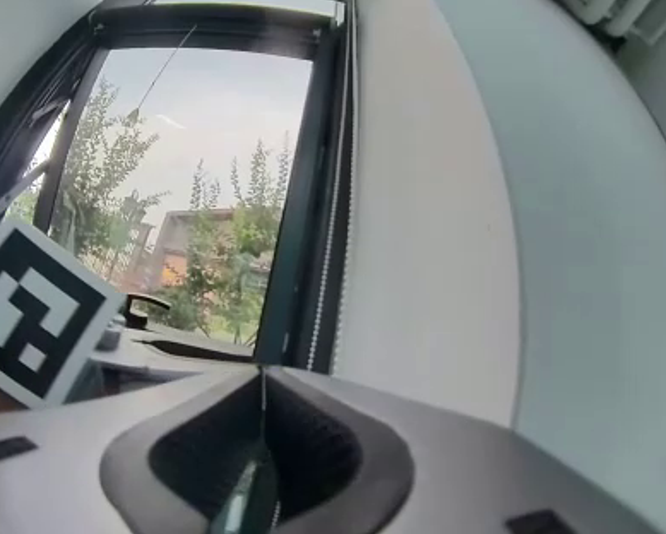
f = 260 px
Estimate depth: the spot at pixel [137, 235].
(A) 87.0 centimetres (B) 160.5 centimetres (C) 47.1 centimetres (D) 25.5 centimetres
(C) 47.1 centimetres
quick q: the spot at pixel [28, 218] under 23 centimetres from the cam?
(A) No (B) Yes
(A) No
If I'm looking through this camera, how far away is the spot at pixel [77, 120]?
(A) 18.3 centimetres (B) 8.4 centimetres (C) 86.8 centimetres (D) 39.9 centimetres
(D) 39.9 centimetres
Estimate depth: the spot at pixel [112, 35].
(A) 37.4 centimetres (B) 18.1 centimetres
(A) 37.4 centimetres
